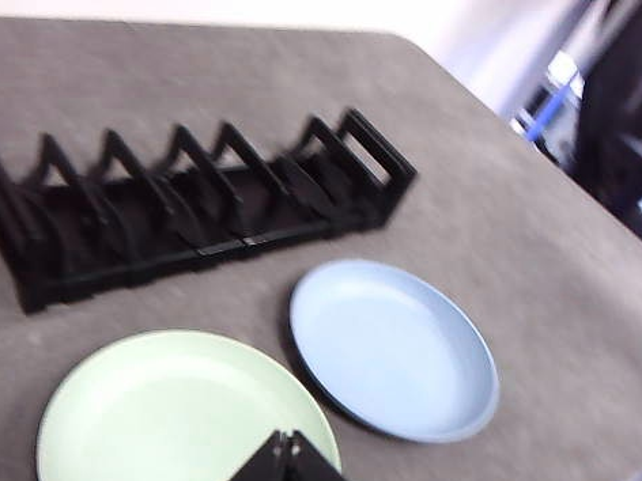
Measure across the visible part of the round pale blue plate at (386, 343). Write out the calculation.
True span ≈ 20.0 cm
Edges: (312, 271), (475, 433)
Apparent span = sqrt((475 - 312)^2 + (433 - 271)^2) = 230 px
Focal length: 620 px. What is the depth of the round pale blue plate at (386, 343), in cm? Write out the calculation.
Distance from the camera = focal length * true span / apparent span = 620 * 20.0 / 230 = 53.9 cm
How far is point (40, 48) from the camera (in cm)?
67.8
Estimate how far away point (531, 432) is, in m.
0.563
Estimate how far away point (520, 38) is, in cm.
134.2
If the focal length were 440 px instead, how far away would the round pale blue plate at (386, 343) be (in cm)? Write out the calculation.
Distance from the camera = focal length * true span / apparent span = 440 * 20.0 / 230 = 38.3 cm
